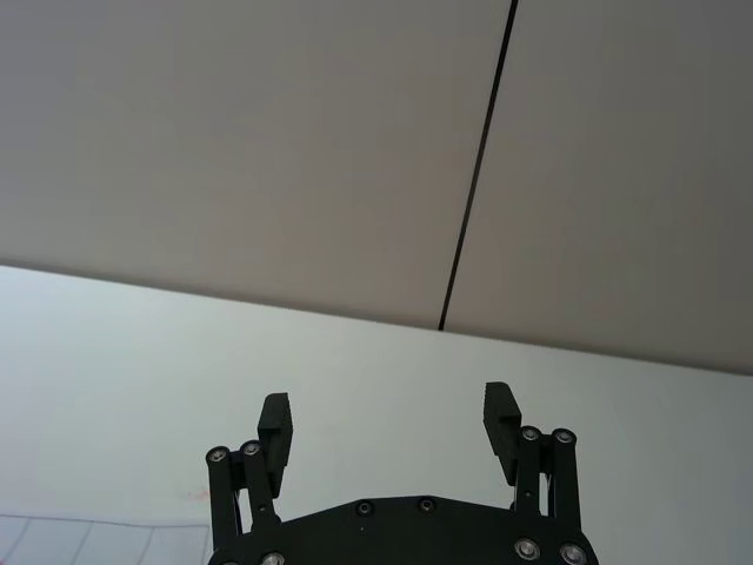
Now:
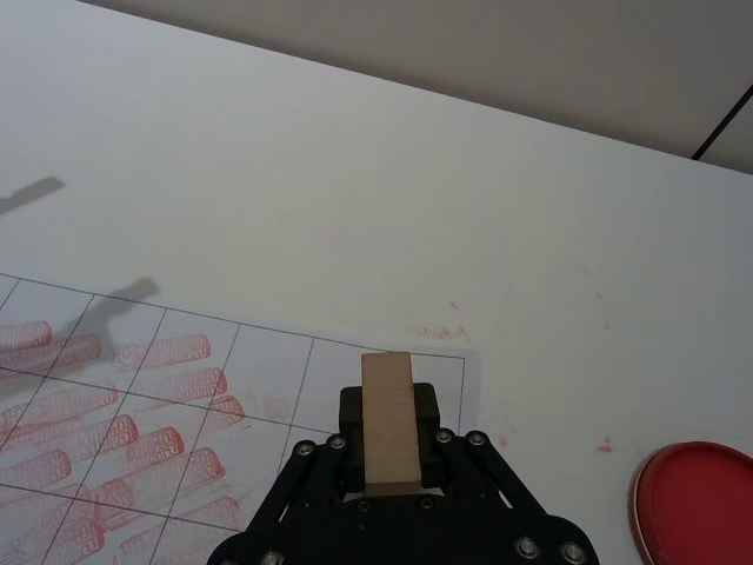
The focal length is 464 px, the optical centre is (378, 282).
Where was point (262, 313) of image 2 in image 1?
[53, 507]
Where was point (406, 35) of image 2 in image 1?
[217, 275]
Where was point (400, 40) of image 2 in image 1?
[213, 279]
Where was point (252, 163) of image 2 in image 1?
[74, 385]
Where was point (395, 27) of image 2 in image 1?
[208, 271]
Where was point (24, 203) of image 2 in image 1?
out of view
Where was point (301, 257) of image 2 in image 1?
[97, 456]
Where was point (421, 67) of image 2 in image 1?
[232, 295]
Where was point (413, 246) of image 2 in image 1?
[190, 436]
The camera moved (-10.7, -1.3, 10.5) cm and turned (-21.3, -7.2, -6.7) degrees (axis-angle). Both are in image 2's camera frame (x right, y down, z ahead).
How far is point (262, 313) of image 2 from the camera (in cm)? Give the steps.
Match in image 1: (53, 507)
Lens distortion: small
Without the rotation = (53, 507) rotated by (21.3, 7.2, 6.7) degrees = (144, 281)
Parallax in x = 144 - 262 = -118 px
Pixels from centre = 144 - 378 = -234 px
Depth = (focal length × move right - pixels from centre × move ahead) / parallax = (464 × (-10.7) - (-234) × 10.5) / (-118) = (-4964.8 - (-2457)) / (-118) = -2507.8 / (-118) = 21.3 cm
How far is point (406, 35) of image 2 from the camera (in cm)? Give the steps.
Match in image 1: (217, 275)
Lens distortion: small
Without the rotation = (217, 275) rotated by (21.3, 7.2, 6.7) degrees = (282, 80)
Parallax in x = 282 - 406 = -124 px
Pixels from centre = 282 - 378 = -96 px
Depth = (focal length × move right - pixels from centre × move ahead) / parallax = (464 × (-10.7) - (-96) × 10.5) / (-124) = (-4964.8 - (-1008)) / (-124) = -3956.8 / (-124) = 31.9 cm
